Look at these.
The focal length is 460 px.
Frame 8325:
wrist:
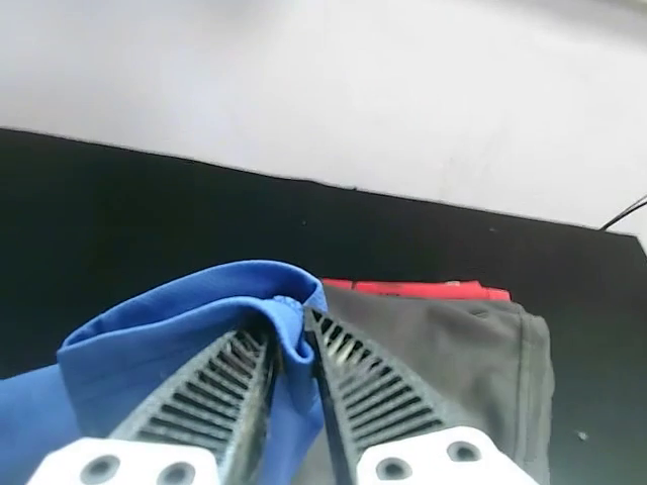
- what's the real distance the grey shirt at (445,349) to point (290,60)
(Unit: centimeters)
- 26.2 centimeters
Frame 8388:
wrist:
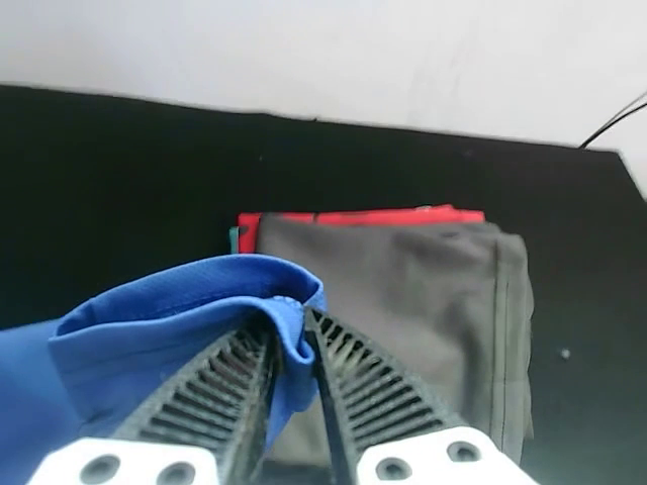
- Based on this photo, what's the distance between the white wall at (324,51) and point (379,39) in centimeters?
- 4.7 centimeters
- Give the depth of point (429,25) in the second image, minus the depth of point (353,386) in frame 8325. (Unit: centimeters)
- 28.2 centimeters
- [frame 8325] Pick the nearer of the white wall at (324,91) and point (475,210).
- the white wall at (324,91)
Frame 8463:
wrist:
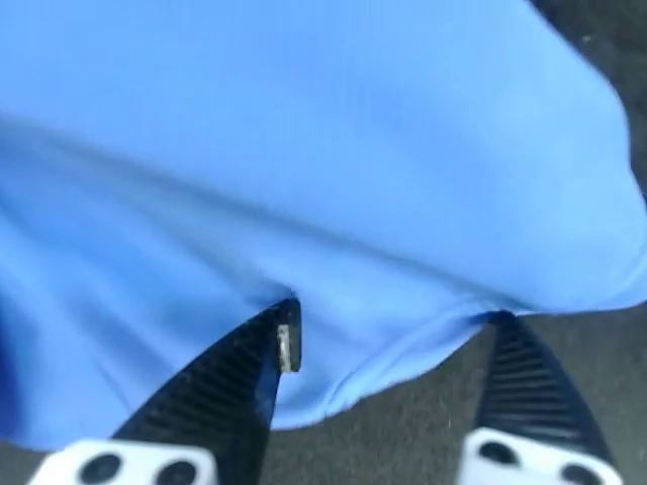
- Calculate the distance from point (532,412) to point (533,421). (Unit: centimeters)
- 0.2 centimeters
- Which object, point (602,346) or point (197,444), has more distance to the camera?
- point (602,346)
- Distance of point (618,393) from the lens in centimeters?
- 14.5 centimeters
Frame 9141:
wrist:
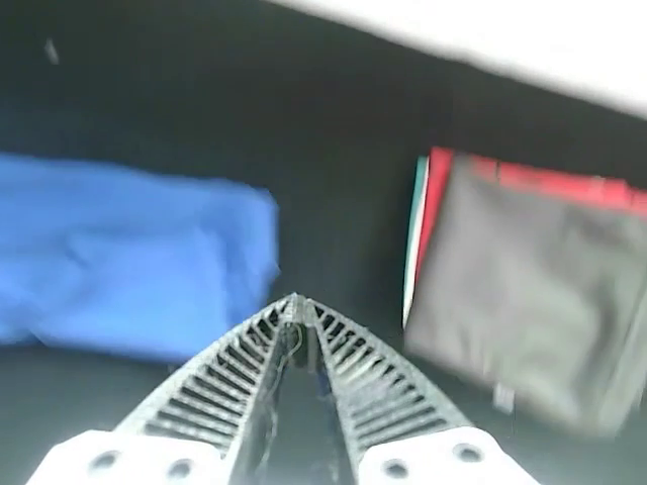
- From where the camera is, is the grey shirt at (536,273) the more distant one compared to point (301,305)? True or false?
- true
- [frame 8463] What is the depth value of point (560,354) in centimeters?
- 13.9 centimeters
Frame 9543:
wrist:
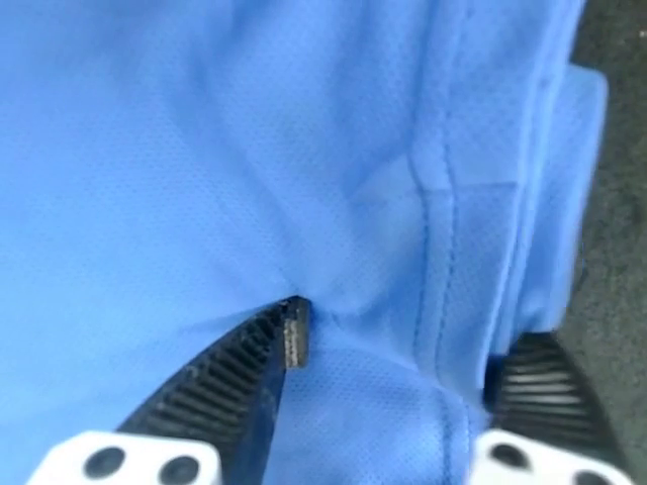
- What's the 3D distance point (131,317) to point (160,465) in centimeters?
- 6.5 centimeters
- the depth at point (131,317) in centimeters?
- 13.1 centimeters
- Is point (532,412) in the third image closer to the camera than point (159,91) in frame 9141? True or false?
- true
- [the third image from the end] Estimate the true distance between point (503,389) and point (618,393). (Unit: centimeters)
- 8.1 centimeters
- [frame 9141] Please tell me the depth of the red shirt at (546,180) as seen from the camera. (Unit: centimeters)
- 36.5 centimeters
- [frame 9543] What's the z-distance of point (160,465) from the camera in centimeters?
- 7.4 centimeters
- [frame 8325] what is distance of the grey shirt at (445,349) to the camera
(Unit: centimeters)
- 34.8 centimeters
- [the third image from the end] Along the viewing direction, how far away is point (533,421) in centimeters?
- 8.4 centimeters
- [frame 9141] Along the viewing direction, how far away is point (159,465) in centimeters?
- 7.2 centimeters
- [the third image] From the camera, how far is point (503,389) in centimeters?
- 9.2 centimeters
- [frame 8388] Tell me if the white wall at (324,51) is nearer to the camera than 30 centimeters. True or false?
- false
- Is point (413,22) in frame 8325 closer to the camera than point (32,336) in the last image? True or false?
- false
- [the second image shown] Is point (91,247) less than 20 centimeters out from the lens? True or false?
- false
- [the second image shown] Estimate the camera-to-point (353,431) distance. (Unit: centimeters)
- 8.5 centimeters
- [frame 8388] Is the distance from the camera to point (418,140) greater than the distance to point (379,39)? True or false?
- true
